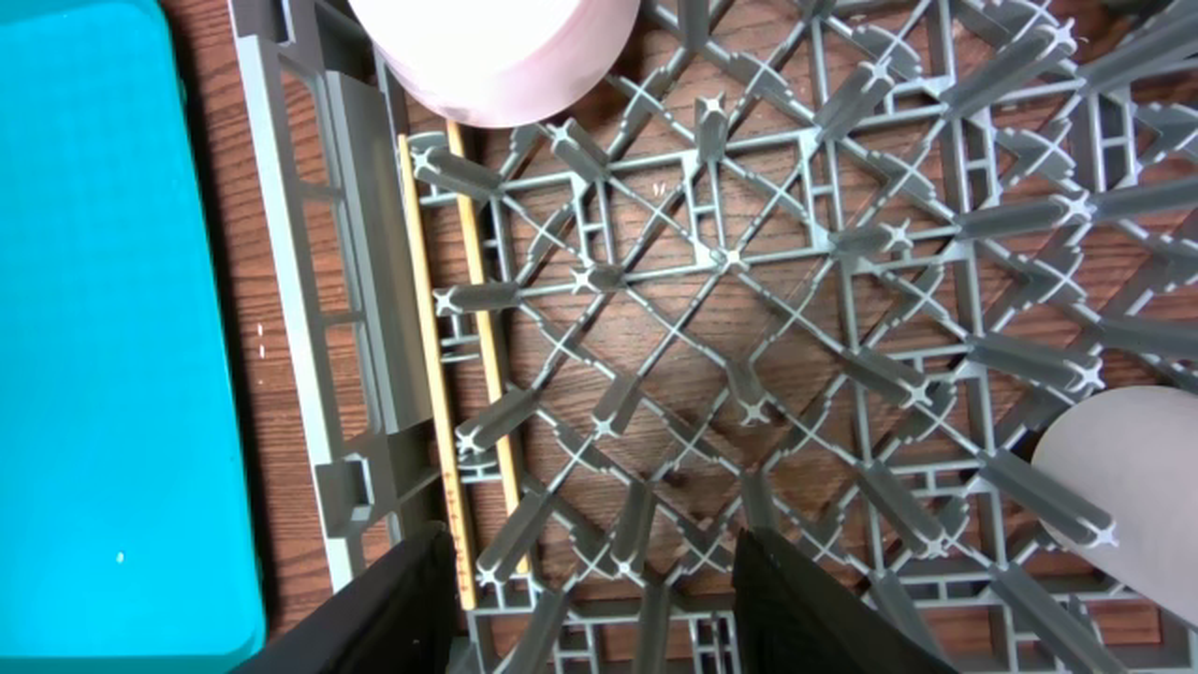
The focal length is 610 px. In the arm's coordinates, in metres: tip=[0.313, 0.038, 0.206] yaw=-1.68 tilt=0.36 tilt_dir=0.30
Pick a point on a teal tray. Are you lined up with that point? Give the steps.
Teal tray: at (131, 592)
Spot straight below the gripper: (658, 363)
Gap right in the image ≈ -0.322 m
Gap up in the image ≈ -0.154 m
Image right, in the arm's axes = (cos(yaw), sin(yaw)) = (cos(-1.68), sin(-1.68)) = (-0.109, -0.994)
Image up, in the arm's axes = (-sin(yaw), cos(yaw)) = (0.994, -0.109)
Move = gap right · image right + gap up · image up = -0.322 · (-0.109, -0.994) + (-0.154) · (0.994, -0.109) = (-0.118, 0.337) m
Goal = tip + move = (0.313, 0.038) + (-0.118, 0.337) = (0.195, 0.375) m
Length of the move = √((-0.118)² + 0.337²) = 0.357 m
Lined up (within 0.02 m)? 0.357 ≥ 0.02, so no
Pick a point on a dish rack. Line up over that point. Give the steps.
Dish rack: at (1008, 148)
Spot straight below the gripper: (658, 363)
Gap right in the image ≈ 0.147 m
Gap up in the image ≈ 0.098 m
Image right, in the arm's axes = (cos(yaw), sin(yaw)) = (cos(-1.68), sin(-1.68)) = (-0.109, -0.994)
Image up, in the arm's axes = (-sin(yaw), cos(yaw)) = (0.994, -0.109)
Move = gap right · image right + gap up · image up = 0.147 · (-0.109, -0.994) + 0.098 · (0.994, -0.109) = (0.081, -0.157) m
Goal = tip + move = (0.313, 0.038) + (0.081, -0.157) = (0.394, -0.119) m
Length of the move = √(0.081² + (-0.157)²) = 0.177 m
Lined up before the move (within 0.02 m)? 0.177 ≥ 0.02, so no
